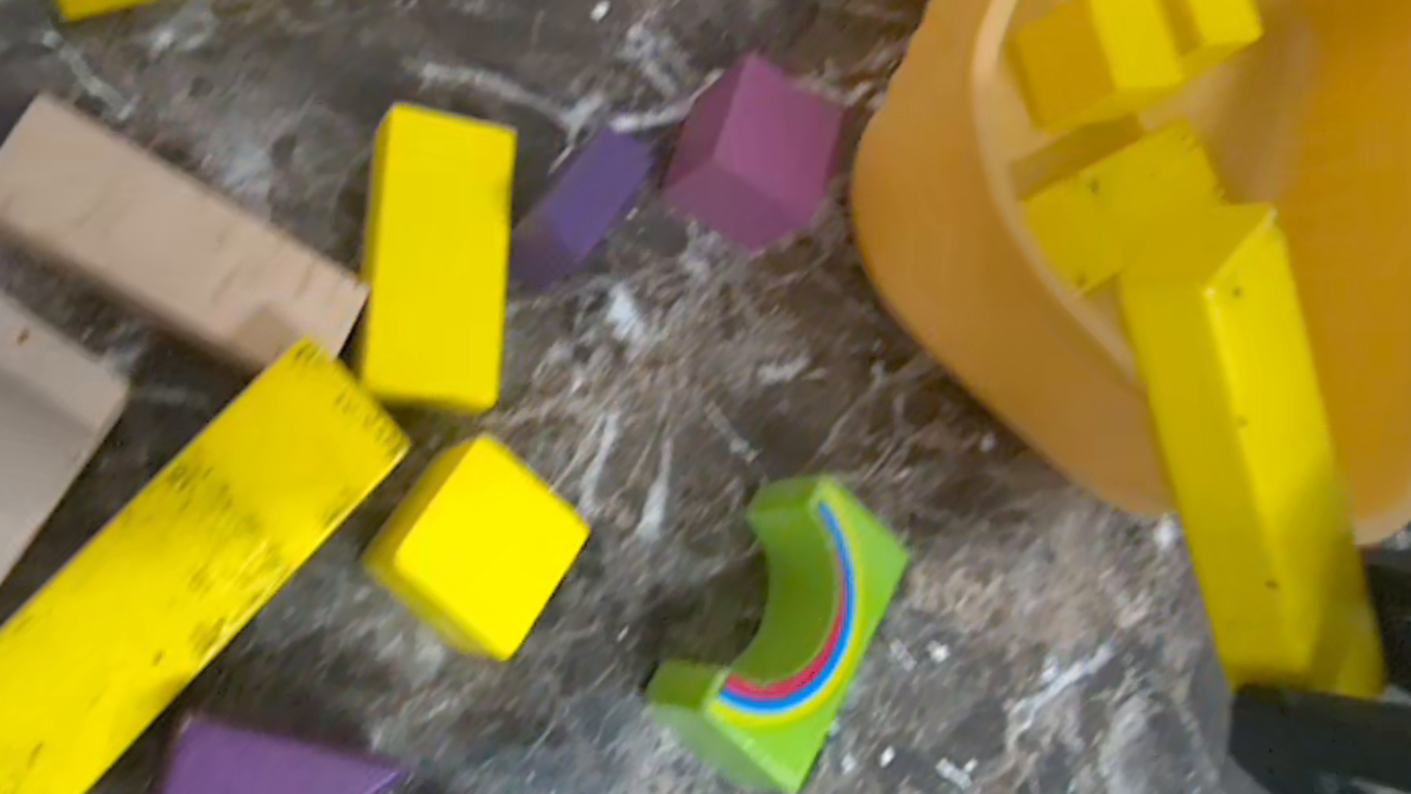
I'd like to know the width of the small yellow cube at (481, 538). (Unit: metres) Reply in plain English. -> Around 0.034 metres across.
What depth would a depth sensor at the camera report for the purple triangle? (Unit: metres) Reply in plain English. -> Somewhere near 0.189 metres.
